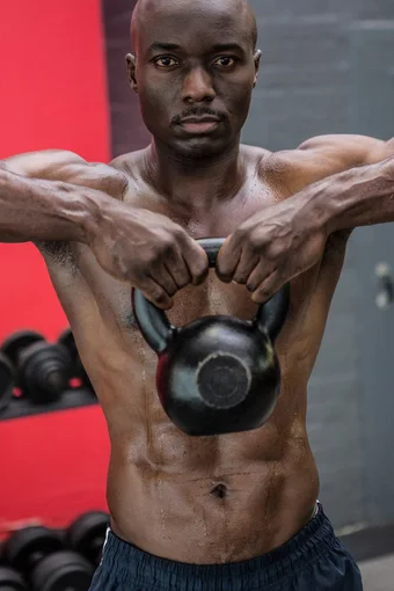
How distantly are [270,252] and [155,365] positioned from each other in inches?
14.2

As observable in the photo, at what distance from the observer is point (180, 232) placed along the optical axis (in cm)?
143

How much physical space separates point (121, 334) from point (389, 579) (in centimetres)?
246

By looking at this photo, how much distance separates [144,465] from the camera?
175cm

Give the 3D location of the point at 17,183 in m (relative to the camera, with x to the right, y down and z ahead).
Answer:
(-0.28, -0.18, 1.58)

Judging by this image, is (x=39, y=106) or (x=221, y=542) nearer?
(x=221, y=542)

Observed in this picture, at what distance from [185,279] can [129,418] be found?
417mm

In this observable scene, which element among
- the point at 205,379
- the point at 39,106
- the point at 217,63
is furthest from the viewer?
the point at 39,106

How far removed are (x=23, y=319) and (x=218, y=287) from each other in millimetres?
2138

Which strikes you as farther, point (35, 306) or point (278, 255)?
point (35, 306)

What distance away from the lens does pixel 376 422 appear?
4.23 metres

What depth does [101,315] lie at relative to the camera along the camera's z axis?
1.74 m

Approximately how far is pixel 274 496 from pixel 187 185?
1.88 ft

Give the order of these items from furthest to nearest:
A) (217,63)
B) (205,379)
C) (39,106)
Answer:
(39,106) → (217,63) → (205,379)

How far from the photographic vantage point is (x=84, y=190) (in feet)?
5.24

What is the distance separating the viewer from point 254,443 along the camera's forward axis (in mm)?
1754

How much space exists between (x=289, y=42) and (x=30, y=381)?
5.44ft

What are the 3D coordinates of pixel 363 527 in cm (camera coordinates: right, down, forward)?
(71, 99, 428)

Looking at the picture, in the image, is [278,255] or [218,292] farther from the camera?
[218,292]

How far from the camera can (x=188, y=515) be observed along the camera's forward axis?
5.66 feet

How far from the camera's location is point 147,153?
1854mm

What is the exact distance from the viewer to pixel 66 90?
3735 millimetres

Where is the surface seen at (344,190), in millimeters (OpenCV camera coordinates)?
(241, -171, 1637)
